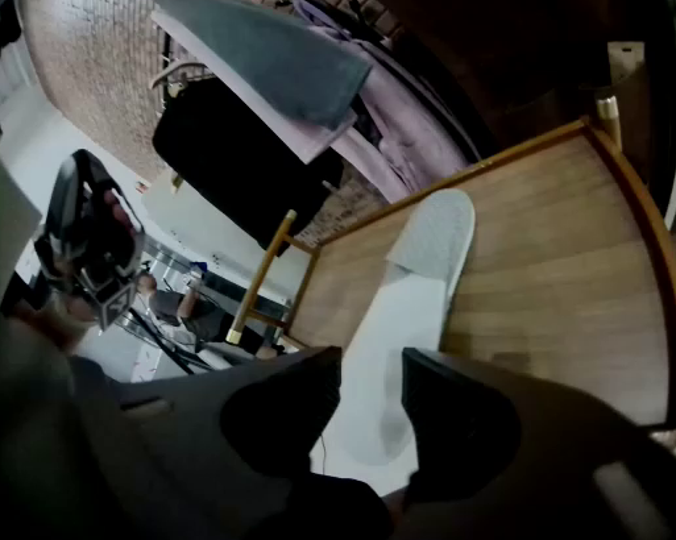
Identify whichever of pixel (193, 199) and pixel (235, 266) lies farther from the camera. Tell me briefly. Pixel (235, 266).
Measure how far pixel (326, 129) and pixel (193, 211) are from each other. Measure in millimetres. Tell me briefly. About 1674 mm.
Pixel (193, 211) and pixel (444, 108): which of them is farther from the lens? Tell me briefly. The more distant is pixel (193, 211).
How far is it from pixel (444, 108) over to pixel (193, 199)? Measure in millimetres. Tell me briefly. approx 1847 mm
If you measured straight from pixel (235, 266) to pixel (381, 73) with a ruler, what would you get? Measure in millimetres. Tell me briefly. Around 1891 mm, point to point.
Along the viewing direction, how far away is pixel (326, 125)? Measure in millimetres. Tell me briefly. 267 mm or so.
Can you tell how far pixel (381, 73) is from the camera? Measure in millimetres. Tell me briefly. It's 244 mm away.
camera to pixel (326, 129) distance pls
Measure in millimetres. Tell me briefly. The camera is 281 mm from pixel (326, 129).
